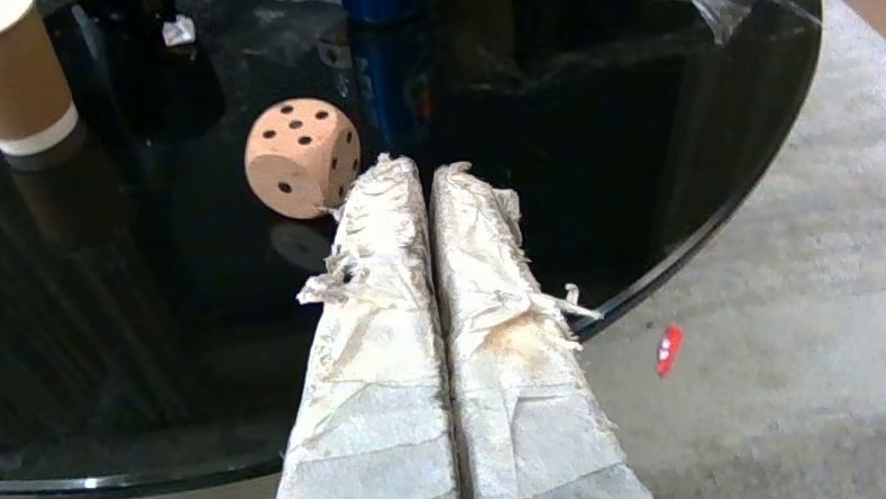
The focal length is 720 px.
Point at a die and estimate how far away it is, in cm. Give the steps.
Location: (303, 156)
Edges: (302, 98), (302, 219)
Span in the image = 219 - 98 = 121 px
Real span ≈ 7.0 cm
Distance from the camera = focal length · real span / span in the image = 720 · 7.0 / 121 = 41.7 cm
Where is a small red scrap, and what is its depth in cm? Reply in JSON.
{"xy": [667, 350], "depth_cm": 82.0}
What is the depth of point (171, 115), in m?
0.512
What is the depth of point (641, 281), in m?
0.367
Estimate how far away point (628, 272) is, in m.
0.370
